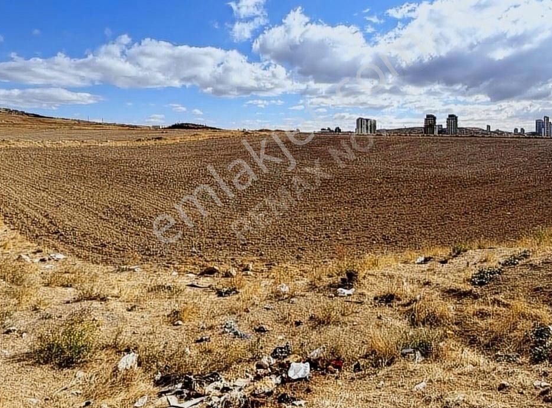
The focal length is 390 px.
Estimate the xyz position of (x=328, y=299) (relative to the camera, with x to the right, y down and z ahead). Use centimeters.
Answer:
(112, 193, 838)

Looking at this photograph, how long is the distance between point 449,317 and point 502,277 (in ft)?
7.75

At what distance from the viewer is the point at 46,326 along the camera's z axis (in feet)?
22.1

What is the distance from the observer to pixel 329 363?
221 inches

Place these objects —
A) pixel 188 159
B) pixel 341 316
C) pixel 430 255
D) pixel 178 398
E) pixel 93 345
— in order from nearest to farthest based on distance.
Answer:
pixel 178 398
pixel 93 345
pixel 341 316
pixel 430 255
pixel 188 159

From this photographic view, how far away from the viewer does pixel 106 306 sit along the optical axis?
7.93 m

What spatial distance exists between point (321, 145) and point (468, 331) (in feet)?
154

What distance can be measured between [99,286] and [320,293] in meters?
4.96

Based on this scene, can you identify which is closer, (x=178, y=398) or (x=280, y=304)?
(x=178, y=398)

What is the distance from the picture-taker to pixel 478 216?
17.0 meters

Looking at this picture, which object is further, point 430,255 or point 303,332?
point 430,255

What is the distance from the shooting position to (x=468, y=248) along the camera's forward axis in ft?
37.7

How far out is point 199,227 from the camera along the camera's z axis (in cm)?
1631

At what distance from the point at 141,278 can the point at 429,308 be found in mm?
6978

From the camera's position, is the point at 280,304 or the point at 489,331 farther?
the point at 280,304

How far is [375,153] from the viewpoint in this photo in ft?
138

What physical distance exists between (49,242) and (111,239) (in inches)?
74.5

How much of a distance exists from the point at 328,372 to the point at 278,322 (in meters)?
2.07

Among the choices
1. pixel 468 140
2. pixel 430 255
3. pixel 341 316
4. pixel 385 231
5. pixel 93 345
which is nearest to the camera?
pixel 93 345

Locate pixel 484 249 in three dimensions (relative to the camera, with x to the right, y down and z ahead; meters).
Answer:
(6.23, 1.28, 11.46)

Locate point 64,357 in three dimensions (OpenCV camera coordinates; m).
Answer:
(-2.76, 1.96, 5.63)

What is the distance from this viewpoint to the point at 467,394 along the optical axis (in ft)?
14.4

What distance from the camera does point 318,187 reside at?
25061 mm
